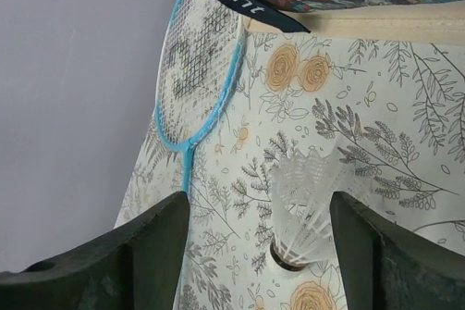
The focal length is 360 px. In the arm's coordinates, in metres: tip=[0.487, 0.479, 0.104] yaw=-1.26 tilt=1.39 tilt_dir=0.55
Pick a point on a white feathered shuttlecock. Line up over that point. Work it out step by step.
White feathered shuttlecock: pixel (308, 220)
Where the gripper would land: (377, 226)
Error right in the picture ≈ -0.019 m
Error up in the picture ≈ 0.002 m
Picture right, in the arm's axes = (cos(yaw), sin(yaw)) = (cos(-1.26), sin(-1.26)) = (0.306, -0.952)
Picture up, in the arm's axes = (-sin(yaw), cos(yaw)) = (0.952, 0.306)
Move = error right · picture right + error up · picture up = -0.019 · (0.306, -0.952) + 0.002 · (0.952, 0.306) = (-0.004, 0.019) m
Goal = tip + move = (0.487, 0.479) + (-0.004, 0.019) = (0.483, 0.498) m
Length of the move = √((-0.004)² + 0.019²) = 0.019 m
Lined up to begin with (within 0.02 m)? 0.019 < 0.02, so yes
